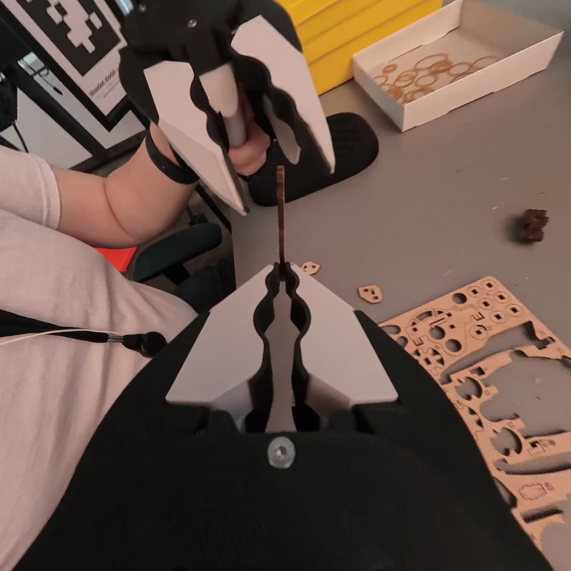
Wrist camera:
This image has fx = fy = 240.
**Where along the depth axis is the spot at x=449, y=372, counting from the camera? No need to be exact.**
Maybe 183 millimeters.

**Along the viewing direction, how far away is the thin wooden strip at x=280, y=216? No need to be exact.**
It's 115 millimeters away.

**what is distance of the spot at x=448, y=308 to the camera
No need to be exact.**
The depth is 199 millimeters.

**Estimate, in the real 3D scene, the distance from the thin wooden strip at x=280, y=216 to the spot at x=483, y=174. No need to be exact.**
About 261 millimeters apart.

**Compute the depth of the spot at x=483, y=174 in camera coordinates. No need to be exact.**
Estimated at 249 millimeters.

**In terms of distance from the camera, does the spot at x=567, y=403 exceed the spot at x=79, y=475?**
yes

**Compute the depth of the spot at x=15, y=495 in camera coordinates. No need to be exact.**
177 millimeters, roughly.

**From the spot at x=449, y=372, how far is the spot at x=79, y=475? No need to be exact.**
Just about 216 millimeters.

